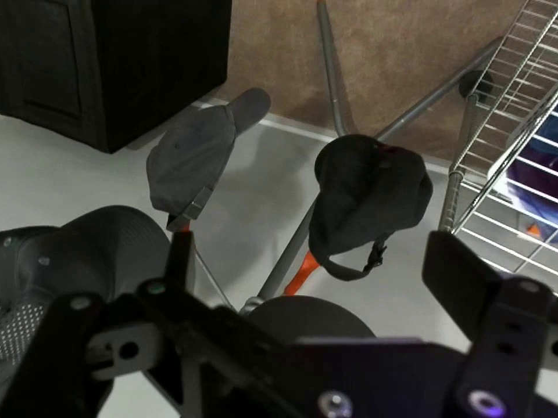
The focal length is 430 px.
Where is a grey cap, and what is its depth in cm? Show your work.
Position in the image: (190, 155)
Edge pixels: (169, 128), (225, 165)
Apparent size = √((225 - 169)² + (165 - 128)²) = 67 px
Physical size ≈ 9.7 cm
Distance from the camera = focal length · physical size / apparent size = 430 · 9.7 / 67 = 62.3 cm
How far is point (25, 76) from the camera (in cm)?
128.3
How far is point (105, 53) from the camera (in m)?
1.120
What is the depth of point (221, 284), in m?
1.025
